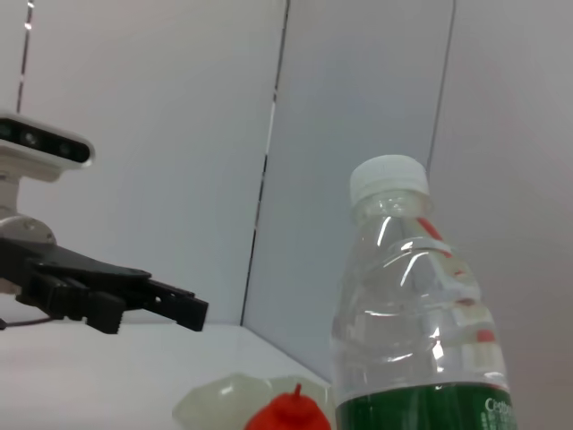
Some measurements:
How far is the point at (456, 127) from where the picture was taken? It's 613 mm away.
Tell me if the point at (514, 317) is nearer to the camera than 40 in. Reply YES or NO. YES.
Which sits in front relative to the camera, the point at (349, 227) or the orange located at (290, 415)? The orange located at (290, 415).
